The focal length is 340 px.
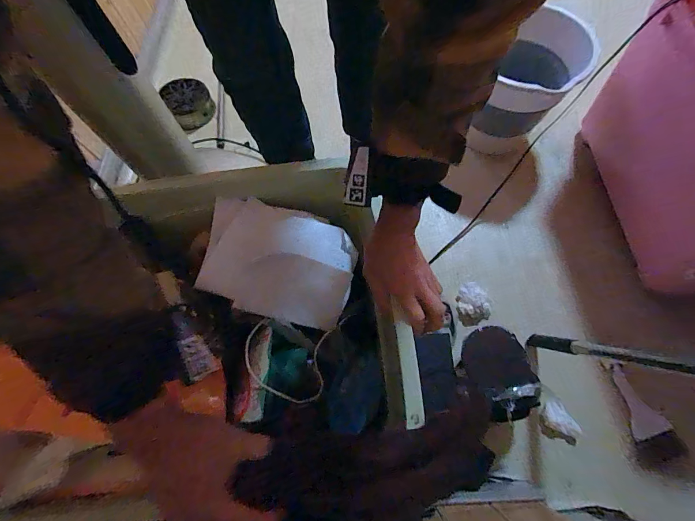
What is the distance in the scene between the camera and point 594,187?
883 mm

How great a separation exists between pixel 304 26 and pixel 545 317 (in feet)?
2.324

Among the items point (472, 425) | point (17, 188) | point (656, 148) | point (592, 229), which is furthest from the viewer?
point (592, 229)

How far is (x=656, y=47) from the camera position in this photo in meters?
0.753

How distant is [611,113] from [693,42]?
202 millimetres

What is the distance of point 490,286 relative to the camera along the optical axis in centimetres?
76.0

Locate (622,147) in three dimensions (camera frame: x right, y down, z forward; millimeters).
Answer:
(664, -273, 810)

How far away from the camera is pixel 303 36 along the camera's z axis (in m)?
0.519

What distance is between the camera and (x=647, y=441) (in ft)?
1.984

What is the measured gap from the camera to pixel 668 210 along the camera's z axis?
677 mm

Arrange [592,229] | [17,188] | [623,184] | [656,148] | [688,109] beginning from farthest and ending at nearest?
[592,229]
[623,184]
[656,148]
[688,109]
[17,188]

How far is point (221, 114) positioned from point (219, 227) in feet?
2.050

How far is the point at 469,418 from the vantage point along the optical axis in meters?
0.588

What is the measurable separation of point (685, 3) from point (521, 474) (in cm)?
86.3

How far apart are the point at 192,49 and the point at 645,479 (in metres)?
1.672

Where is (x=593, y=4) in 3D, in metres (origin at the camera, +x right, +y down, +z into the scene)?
(0.527, -0.549, 0.720)

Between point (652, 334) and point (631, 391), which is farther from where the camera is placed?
point (652, 334)

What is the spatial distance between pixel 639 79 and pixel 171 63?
1.393 metres

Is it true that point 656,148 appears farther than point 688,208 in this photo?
Yes

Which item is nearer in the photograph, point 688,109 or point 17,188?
point 17,188

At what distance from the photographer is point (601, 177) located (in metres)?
0.861

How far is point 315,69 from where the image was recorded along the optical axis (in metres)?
0.552

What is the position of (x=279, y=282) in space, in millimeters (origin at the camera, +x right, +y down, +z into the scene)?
(-101, 32, 497)
